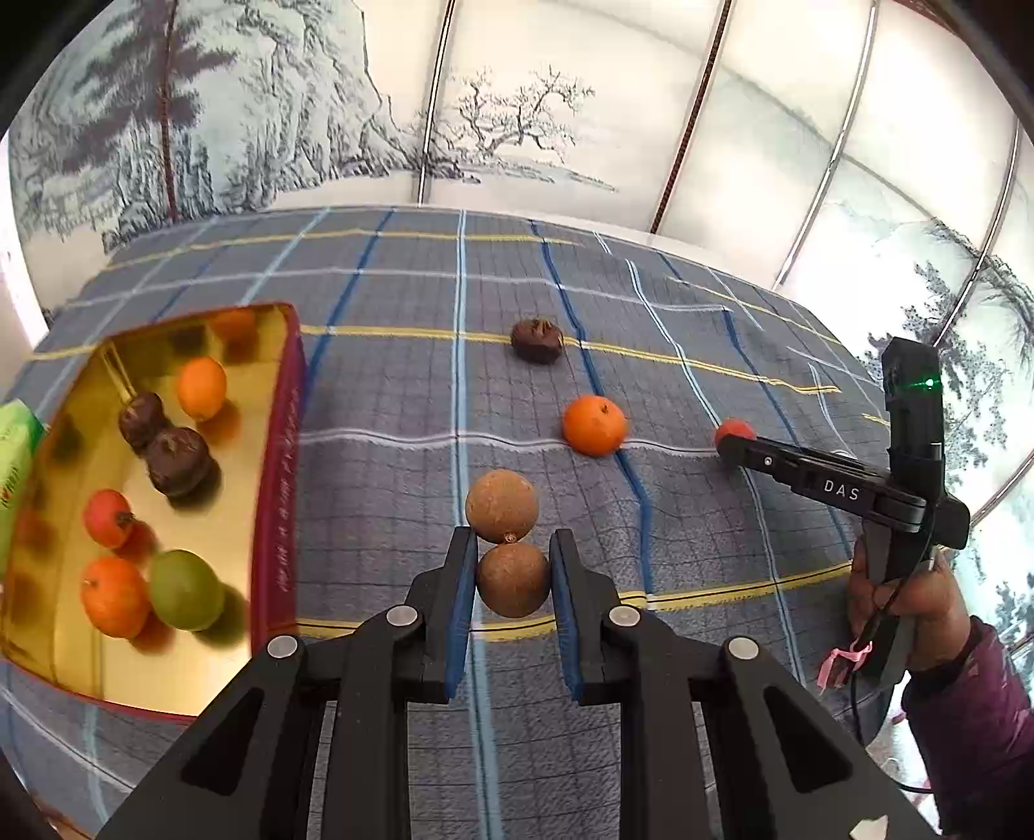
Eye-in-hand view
Operator: With view-space z negative in front of the camera, would the painted screen at 452,116 or the dark brown fruit at 536,340 have a z of smaller magnitude? Answer the dark brown fruit at 536,340 or the painted screen at 452,116.
Robot: The dark brown fruit
Operator: Using a heat-style depth colormap where near is light and far is dark, would the painted screen at 452,116 or the dark brown fruit at 536,340 be the lighter patch? Answer the dark brown fruit at 536,340 or the painted screen at 452,116.
Robot: The dark brown fruit
